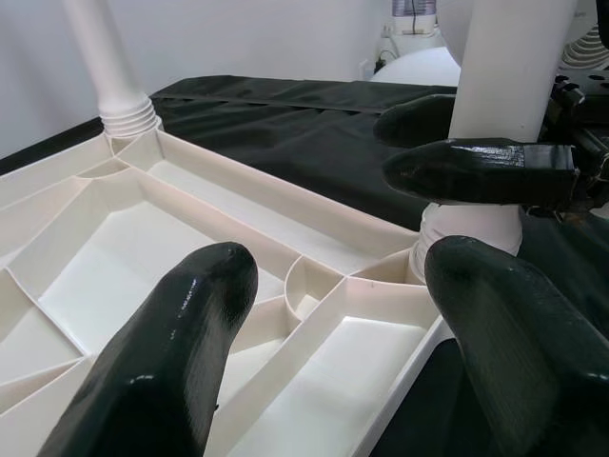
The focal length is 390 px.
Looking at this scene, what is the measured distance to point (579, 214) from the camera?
16.5 centimetres

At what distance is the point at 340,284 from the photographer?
20.7cm

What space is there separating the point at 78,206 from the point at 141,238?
0.06 m

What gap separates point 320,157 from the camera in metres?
0.37

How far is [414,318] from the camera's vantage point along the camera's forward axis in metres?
0.20

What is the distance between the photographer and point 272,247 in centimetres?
24.3

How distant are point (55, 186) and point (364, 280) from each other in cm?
25.8

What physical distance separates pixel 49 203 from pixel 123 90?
0.13m

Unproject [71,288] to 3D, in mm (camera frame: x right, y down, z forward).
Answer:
(-158, 45, 255)

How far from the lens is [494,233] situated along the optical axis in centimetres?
18.8

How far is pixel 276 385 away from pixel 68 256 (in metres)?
0.19

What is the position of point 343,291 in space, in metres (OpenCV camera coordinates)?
(0.019, 0.038, 0.210)

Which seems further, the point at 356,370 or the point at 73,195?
the point at 73,195

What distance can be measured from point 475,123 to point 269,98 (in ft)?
1.32

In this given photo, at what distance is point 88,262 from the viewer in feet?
0.91

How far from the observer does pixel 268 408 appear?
0.585 ft

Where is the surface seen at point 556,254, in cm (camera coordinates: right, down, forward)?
(14.9, 2.1, 23.3)

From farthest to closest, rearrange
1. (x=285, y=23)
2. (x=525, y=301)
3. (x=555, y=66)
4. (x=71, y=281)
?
(x=285, y=23) → (x=71, y=281) → (x=555, y=66) → (x=525, y=301)

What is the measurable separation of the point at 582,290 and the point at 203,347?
8.67 inches

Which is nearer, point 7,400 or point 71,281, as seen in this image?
point 7,400

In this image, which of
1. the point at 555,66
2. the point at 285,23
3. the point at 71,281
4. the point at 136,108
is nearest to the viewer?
the point at 555,66

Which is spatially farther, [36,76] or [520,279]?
[36,76]

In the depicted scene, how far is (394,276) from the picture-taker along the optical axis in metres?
0.23
